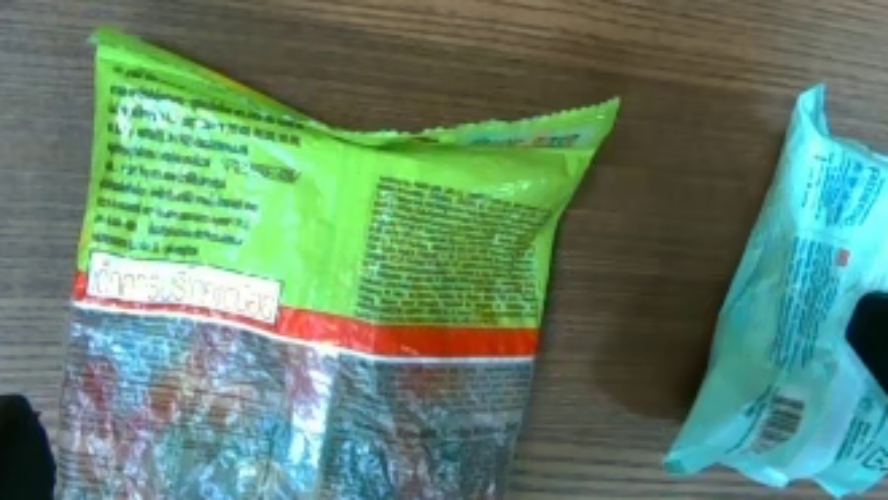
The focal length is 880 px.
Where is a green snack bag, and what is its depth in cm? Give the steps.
Position in the image: (310, 270)
Edges: (73, 320), (530, 376)
Apparent size = sqrt((530 - 73)^2 + (376 - 320)^2) = 460 px
Real size ≈ 12.4 cm
Distance = focal length * real size / apparent size = 880 * 12.4 / 460 = 23.7 cm
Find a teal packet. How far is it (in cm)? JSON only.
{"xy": [795, 418], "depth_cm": 25.6}
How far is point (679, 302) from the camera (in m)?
0.291
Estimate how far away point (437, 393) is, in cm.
23.9
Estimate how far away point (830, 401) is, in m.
0.254
